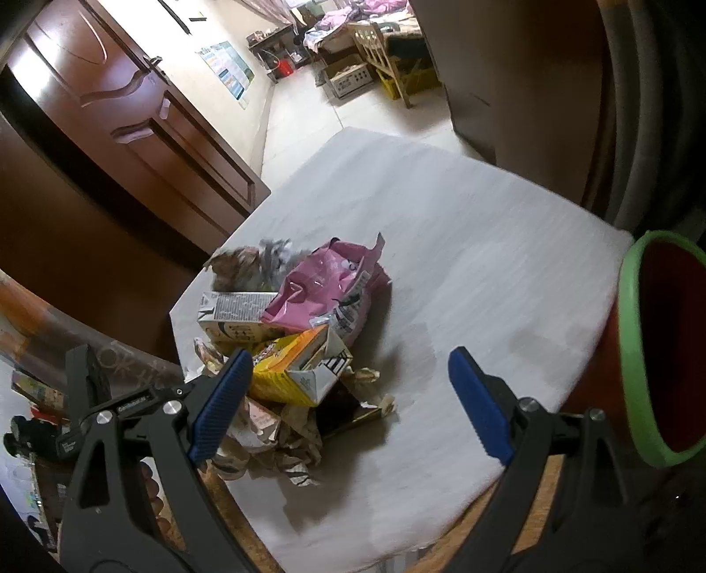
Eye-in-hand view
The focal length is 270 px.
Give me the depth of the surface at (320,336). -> 19.3 cm
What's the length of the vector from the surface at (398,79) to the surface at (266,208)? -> 123.5 cm
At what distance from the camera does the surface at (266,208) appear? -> 46.5 cm
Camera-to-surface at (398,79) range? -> 114.4 cm
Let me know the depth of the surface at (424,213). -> 31.3 cm
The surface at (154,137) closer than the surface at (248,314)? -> No
